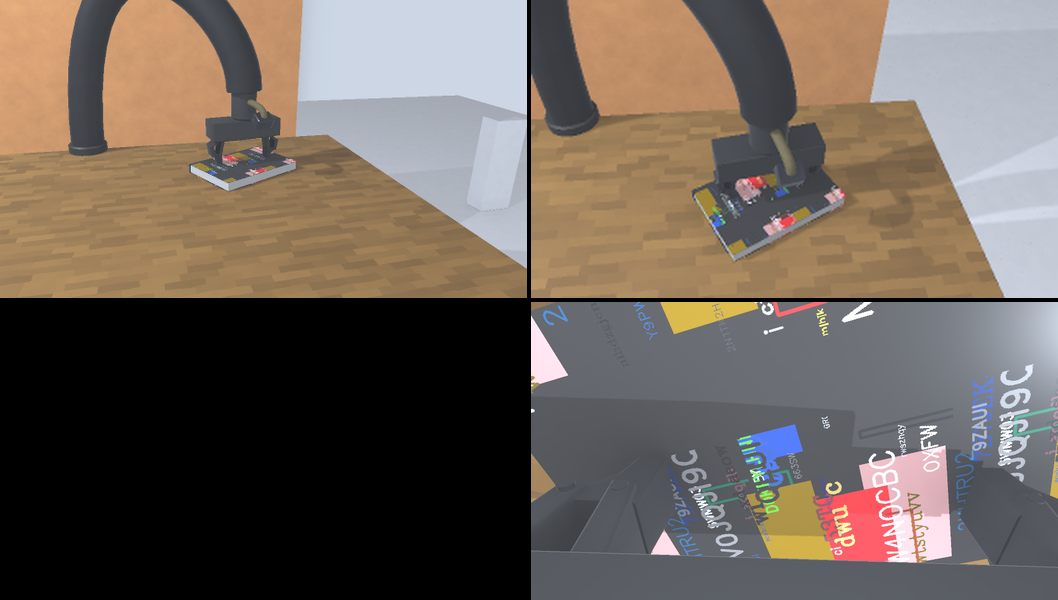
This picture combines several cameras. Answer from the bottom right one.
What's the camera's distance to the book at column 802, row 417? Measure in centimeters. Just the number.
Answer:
10.6
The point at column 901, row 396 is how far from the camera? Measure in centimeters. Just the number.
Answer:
10.2
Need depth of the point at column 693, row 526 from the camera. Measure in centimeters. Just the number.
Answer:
12.9
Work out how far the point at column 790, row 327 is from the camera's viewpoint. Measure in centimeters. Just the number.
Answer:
9.3
